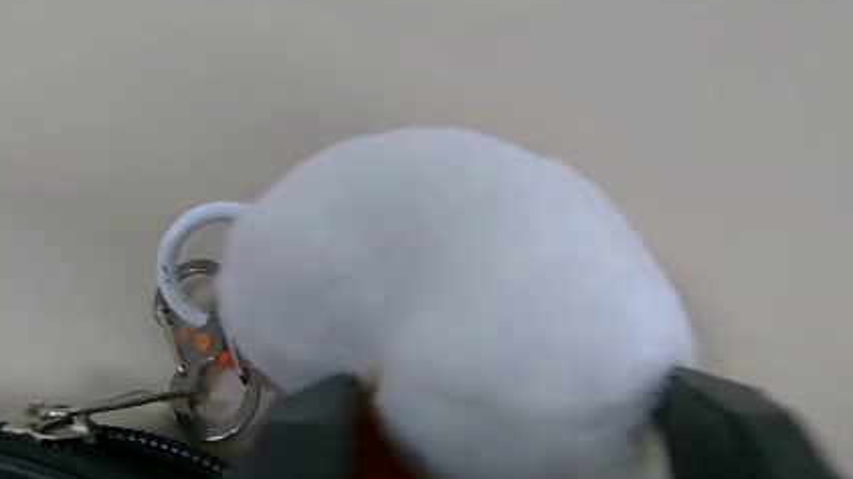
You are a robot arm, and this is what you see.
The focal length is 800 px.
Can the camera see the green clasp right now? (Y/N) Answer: N
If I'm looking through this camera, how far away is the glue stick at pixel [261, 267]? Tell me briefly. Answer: No glue stick in view, so I can't say.
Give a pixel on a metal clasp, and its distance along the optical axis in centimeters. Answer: [199, 358], 12 cm
